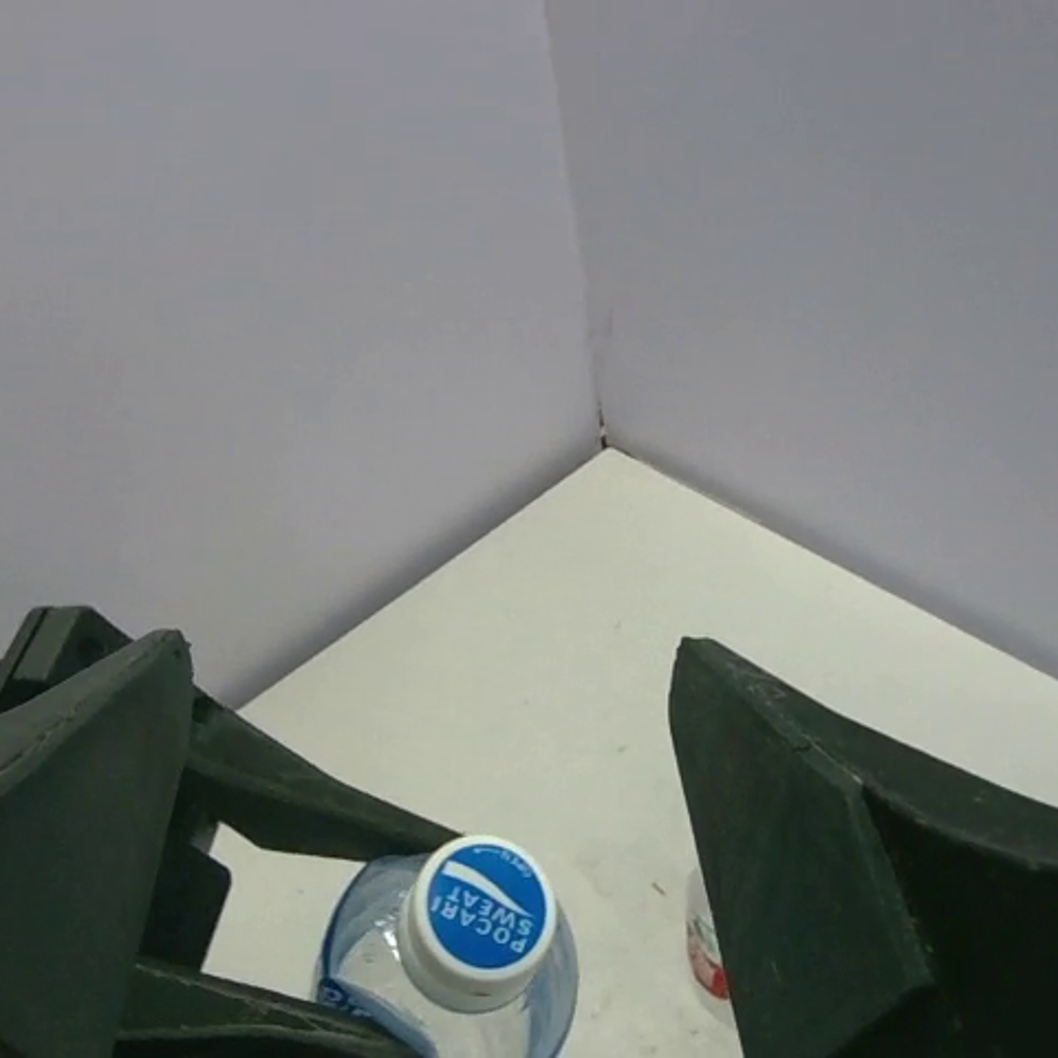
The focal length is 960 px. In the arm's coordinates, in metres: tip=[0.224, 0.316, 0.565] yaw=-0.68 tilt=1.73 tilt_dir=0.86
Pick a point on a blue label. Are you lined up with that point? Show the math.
Blue label: pixel (483, 891)
Where the gripper would land if it went straight down: (501, 881)
Error right in the picture ≈ -0.004 m
Error up in the picture ≈ -0.002 m
Picture right, in the arm's axes = (cos(yaw), sin(yaw)) = (cos(-0.68), sin(-0.68)) = (0.778, -0.629)
Picture up, in the arm's axes = (-sin(yaw), cos(yaw)) = (0.629, 0.778)
Move = error right × picture right + error up × picture up = -0.004 × (0.778, -0.629) + (-0.002) × (0.629, 0.778) = (-0.004, 0.001) m
Goal = tip + move = (0.224, 0.316) + (-0.004, 0.001) = (0.220, 0.317) m
Distance to move = √((-0.004)² + 0.001²) = 0.004 m
Lined up (within 0.02 m)? 0.004 < 0.02, so yes
